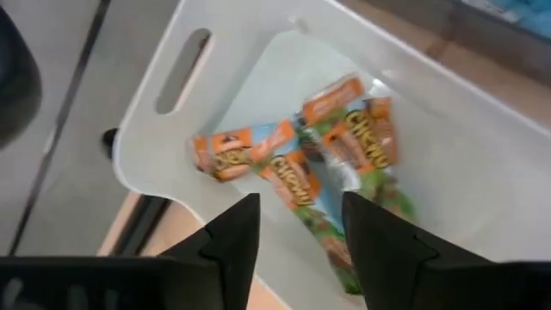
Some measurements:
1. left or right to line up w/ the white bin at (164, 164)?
Left
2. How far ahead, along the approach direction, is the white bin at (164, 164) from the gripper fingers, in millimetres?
Around 66 millimetres
